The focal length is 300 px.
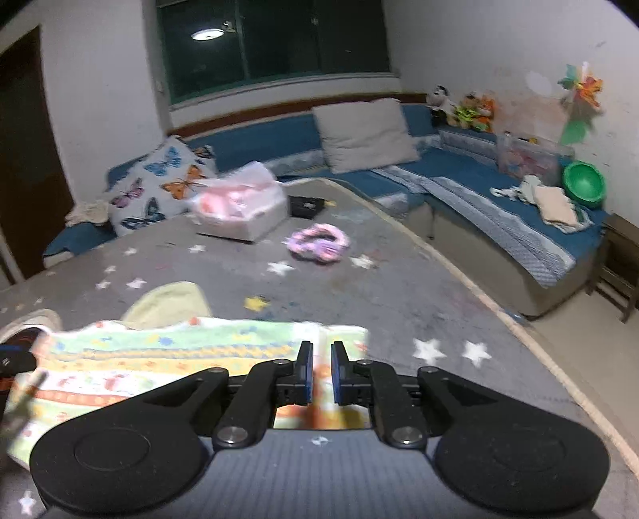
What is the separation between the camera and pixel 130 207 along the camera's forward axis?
1.250 m

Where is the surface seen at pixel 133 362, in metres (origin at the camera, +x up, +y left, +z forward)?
(-0.066, 0.141, 0.189)

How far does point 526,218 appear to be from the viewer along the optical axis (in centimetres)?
95.5

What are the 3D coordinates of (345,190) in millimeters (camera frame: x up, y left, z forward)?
(144, -44, 483)

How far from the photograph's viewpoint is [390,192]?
1.351 m

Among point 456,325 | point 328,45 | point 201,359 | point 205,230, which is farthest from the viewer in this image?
point 328,45

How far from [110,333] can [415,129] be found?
2117mm

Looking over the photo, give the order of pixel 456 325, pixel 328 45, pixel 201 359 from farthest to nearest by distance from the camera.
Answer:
pixel 328 45
pixel 456 325
pixel 201 359

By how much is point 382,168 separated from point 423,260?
1559 mm

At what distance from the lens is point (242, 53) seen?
6.317 feet

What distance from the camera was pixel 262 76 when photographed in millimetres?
2091

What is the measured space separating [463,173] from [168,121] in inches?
78.02

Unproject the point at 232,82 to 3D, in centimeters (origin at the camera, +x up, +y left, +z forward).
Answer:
(162.6, 72.8, 203.6)

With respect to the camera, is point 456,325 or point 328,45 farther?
point 328,45

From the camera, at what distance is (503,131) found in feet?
4.796

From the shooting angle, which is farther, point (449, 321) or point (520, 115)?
point (520, 115)

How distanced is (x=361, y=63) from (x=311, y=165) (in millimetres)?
1437

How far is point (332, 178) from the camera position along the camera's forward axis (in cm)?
160.9

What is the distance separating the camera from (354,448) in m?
0.053

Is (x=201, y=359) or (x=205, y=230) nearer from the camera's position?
(x=201, y=359)

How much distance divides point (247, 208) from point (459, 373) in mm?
293

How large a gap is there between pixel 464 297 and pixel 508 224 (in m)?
0.956

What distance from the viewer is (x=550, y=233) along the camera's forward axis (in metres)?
0.856
